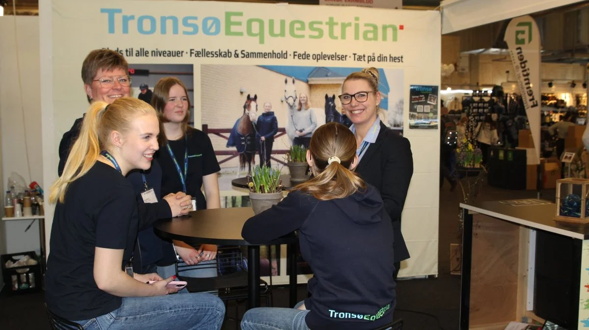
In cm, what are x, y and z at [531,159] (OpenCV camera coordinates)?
(495, -12, 1056)

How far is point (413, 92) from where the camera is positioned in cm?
437

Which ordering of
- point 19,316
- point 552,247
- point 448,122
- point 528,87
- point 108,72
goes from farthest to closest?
point 448,122
point 528,87
point 19,316
point 552,247
point 108,72

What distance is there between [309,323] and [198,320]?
1.38 feet

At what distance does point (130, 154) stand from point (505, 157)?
10.8m

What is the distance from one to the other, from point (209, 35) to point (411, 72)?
5.67 ft

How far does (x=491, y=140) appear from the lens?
12.1 meters

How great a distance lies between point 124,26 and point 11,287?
238 cm

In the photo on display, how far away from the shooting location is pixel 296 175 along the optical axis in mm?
2998

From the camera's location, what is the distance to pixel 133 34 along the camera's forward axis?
393 cm

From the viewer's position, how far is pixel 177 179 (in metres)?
2.65

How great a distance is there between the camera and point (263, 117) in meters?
4.24

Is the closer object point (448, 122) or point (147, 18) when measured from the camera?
point (147, 18)

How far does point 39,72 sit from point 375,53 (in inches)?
118

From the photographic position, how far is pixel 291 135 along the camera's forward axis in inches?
169

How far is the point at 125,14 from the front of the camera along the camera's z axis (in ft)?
12.8

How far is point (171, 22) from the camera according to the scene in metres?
3.97

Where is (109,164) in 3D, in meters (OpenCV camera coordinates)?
(-0.62, 0.00, 1.69)

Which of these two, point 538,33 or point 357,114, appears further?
point 538,33

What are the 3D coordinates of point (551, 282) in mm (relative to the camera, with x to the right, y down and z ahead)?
(1587, 722, 3113)

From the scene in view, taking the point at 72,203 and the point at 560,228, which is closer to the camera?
the point at 72,203

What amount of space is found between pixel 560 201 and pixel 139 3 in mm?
3236

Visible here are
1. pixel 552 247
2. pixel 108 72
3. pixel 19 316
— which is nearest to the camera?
pixel 108 72
